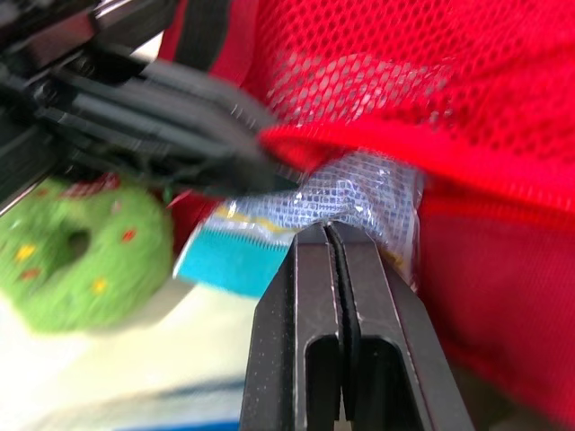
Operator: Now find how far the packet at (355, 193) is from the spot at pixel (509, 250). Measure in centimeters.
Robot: Approximately 3.8 centimeters
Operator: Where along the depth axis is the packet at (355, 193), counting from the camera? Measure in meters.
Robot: Approximately 0.096 meters
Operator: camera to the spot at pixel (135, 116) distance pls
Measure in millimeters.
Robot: Approximately 88 millimeters
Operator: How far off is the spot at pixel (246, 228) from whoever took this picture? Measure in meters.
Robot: Approximately 0.110 meters
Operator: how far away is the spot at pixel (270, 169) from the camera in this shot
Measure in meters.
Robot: Approximately 0.089 meters
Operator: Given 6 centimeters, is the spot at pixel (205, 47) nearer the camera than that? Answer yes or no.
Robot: No
